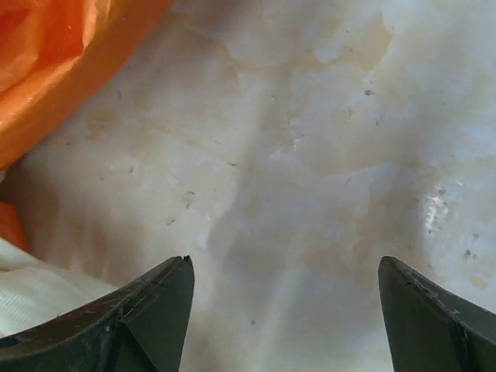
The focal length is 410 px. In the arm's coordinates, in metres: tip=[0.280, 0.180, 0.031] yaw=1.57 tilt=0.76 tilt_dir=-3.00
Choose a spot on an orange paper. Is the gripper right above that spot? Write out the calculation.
Orange paper: at (11, 49)
Spot straight below the gripper: (289, 255)
Error right in the picture ≈ -0.081 m
Error up in the picture ≈ 0.072 m
Picture right, in the arm's axes = (cos(yaw), sin(yaw)) = (cos(1.57), sin(1.57)) = (0.001, 1.000)
Picture up, in the arm's axes = (-sin(yaw), cos(yaw)) = (-1.000, 0.001)
Move = error right · picture right + error up · picture up = -0.081 · (0.001, 1.000) + 0.072 · (-1.000, 0.001) = (-0.072, -0.081) m
Target = tip + move = (0.280, 0.180) + (-0.072, -0.081) = (0.208, 0.099) m
Distance to move = √((-0.072)² + (-0.081)²) = 0.108 m
Lined up (within 0.02 m)? 0.108 ≥ 0.02, so no
